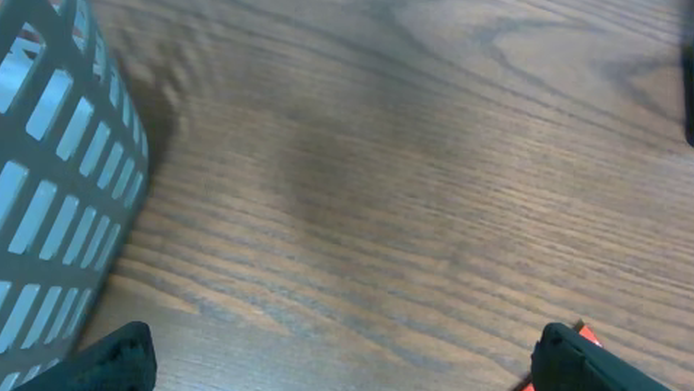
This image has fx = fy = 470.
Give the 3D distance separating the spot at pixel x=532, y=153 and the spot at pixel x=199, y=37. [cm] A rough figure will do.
~26 cm.

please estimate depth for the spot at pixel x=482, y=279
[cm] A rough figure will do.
~32 cm.

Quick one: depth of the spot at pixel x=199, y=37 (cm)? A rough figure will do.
~35 cm.

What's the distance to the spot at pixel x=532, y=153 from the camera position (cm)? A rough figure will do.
~35 cm.

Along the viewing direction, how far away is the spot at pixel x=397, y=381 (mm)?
~300 mm.

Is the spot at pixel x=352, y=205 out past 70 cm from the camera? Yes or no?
No.

